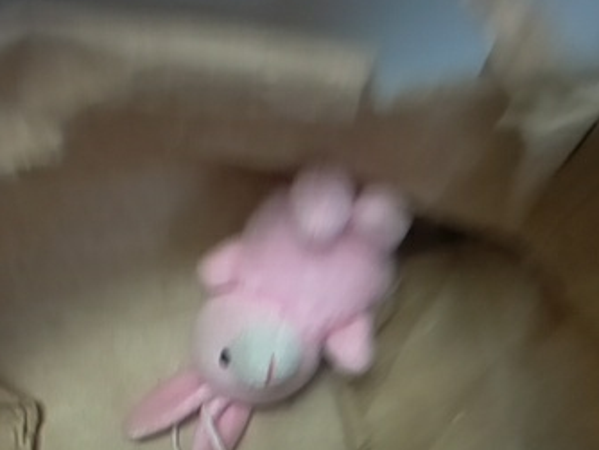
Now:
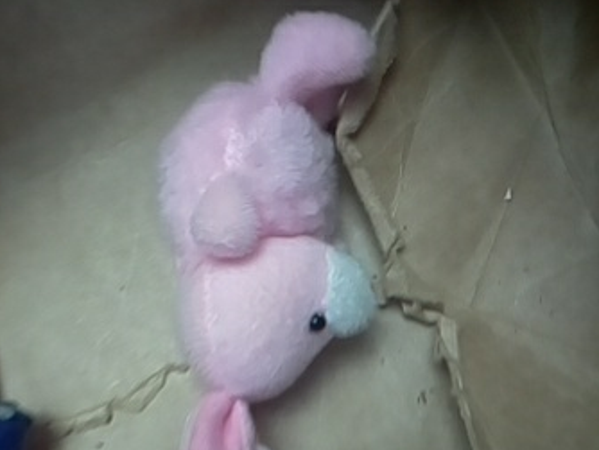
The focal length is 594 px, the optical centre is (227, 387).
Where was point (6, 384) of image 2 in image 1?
out of view
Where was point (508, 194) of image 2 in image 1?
[458, 416]
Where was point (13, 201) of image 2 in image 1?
[74, 341]
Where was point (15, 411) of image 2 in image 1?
out of view
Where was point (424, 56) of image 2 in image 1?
[417, 301]
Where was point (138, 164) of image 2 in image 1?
[180, 333]
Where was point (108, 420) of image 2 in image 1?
out of view
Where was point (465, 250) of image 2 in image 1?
out of view
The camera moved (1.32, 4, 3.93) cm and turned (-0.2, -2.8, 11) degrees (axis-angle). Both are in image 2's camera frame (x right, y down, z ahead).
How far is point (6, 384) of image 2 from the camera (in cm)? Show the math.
Match in image 1: out of view, so can't triangulate
Estimated depth ≈ 14.5 cm
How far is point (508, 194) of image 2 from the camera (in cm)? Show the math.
Match in image 1: (458, 416)
Lens distortion: too large to triangulate
Estimated depth ≈ 13.8 cm
